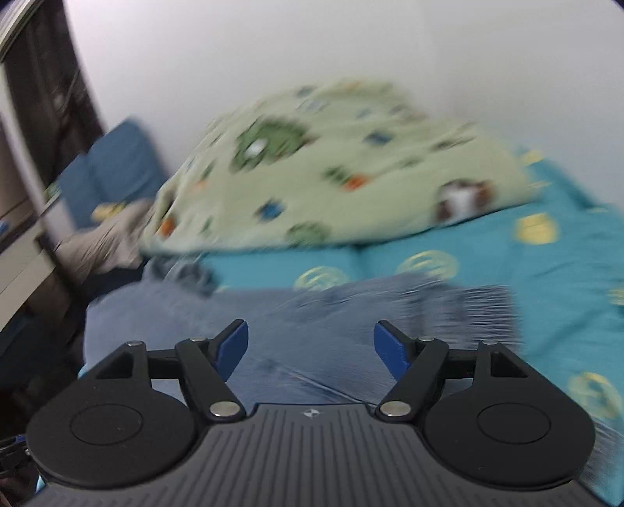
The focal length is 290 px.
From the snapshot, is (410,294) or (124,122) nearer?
(410,294)

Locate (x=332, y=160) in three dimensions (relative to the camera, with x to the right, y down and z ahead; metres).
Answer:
(0.038, -0.177, 0.528)

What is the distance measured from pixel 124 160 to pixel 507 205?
4.369ft

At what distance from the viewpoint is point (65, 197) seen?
1.063 meters

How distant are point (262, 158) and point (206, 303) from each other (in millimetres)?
337

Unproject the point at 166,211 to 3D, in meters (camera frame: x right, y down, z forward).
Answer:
(-0.375, -0.110, 0.674)

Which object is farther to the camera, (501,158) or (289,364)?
(501,158)

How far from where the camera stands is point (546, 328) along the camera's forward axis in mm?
209

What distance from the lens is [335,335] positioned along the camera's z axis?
29.4 cm

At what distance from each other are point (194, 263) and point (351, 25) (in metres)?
0.974

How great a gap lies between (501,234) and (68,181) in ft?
5.433

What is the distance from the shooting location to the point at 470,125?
0.533 meters

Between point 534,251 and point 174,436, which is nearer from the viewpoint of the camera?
point 174,436

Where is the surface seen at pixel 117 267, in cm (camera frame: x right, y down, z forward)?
(-68.9, 4.4, 86.3)

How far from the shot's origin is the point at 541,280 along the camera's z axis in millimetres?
254

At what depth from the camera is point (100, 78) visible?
881 millimetres

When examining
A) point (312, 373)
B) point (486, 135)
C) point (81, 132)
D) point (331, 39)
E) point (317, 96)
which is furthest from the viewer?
point (81, 132)

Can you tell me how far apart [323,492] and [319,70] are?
3.711 ft

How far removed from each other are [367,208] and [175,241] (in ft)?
1.417

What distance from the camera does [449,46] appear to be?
28.16 inches

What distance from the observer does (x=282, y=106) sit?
0.665 meters

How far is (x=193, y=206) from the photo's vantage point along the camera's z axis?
0.607m

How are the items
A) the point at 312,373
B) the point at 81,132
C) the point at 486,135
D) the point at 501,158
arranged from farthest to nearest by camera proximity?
the point at 81,132
the point at 486,135
the point at 501,158
the point at 312,373
